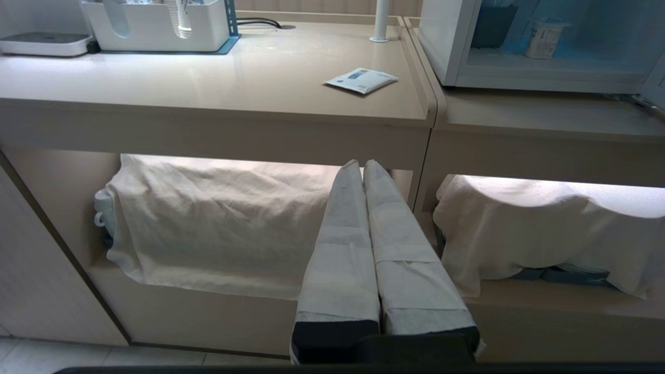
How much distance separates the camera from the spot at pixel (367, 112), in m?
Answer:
Roughly 0.56 metres.
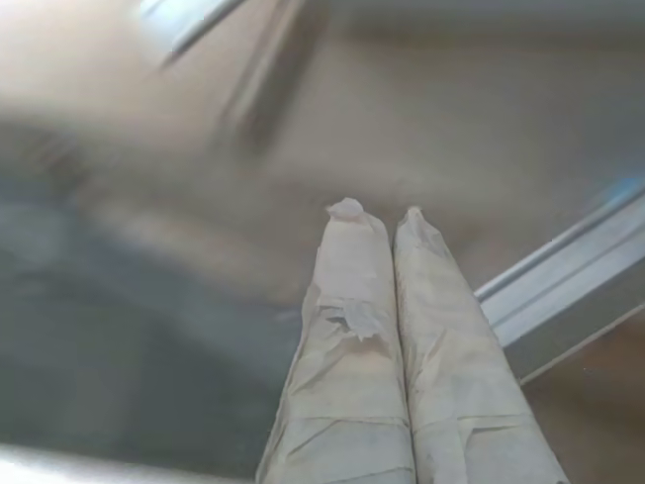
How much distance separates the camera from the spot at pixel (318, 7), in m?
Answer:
Roughly 0.52 metres.
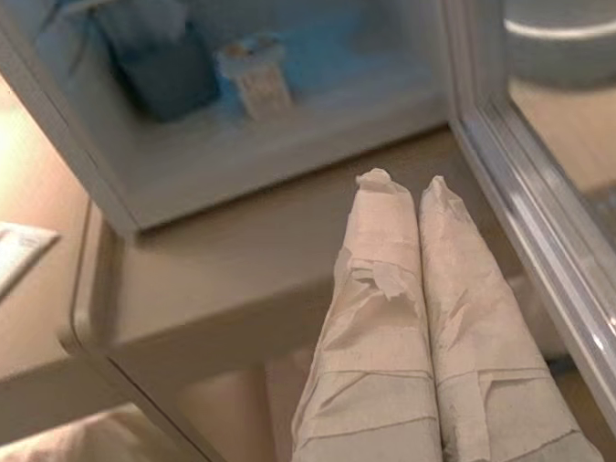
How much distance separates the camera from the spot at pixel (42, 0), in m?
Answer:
Roughly 0.51 metres.
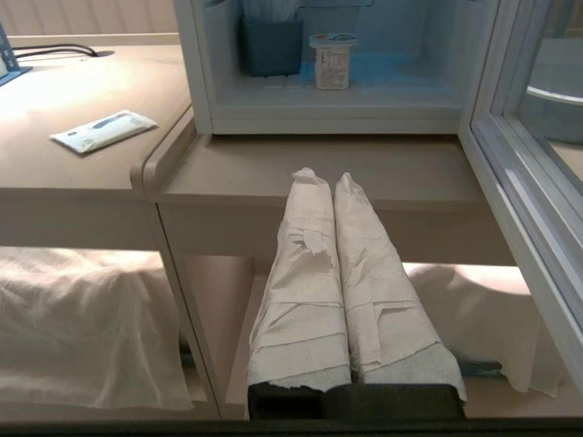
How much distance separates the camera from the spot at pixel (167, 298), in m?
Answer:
Roughly 0.76 metres.
